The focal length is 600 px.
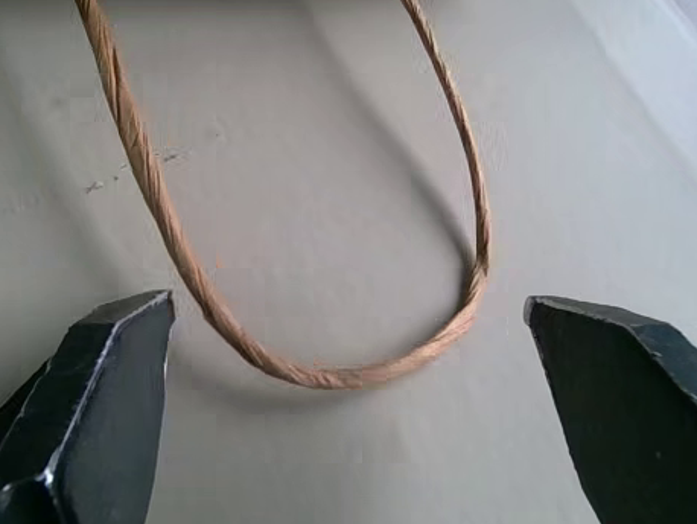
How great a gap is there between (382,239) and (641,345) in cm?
6.8

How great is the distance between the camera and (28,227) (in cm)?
10.3

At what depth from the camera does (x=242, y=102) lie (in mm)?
136

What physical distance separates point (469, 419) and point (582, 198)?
0.075 m

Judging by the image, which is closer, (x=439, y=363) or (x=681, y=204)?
(x=439, y=363)

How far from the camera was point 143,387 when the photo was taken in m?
0.084

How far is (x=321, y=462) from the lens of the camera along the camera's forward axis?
10.7 centimetres

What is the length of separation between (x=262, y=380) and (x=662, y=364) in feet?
0.214

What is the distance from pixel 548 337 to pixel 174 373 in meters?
0.064

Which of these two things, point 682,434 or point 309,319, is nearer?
point 682,434

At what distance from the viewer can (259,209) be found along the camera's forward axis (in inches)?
4.98

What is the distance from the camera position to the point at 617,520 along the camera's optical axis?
0.082 metres

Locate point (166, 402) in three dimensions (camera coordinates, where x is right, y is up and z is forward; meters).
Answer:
(-0.031, -0.024, 0.102)

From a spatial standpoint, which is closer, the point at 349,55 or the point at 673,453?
the point at 673,453

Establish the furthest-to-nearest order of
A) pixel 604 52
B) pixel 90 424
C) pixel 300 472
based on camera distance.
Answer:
1. pixel 604 52
2. pixel 300 472
3. pixel 90 424

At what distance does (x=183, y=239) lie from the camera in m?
0.111

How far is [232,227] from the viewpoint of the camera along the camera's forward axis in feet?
0.398

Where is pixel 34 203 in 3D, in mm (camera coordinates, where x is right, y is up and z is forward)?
(-57, 11, 105)

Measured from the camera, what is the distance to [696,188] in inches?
7.45

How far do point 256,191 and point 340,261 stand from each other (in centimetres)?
2.3

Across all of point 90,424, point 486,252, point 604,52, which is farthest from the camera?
point 604,52

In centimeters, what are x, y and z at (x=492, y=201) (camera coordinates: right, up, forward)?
(3.5, 1.5, 15.2)

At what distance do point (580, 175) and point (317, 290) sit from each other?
88 millimetres
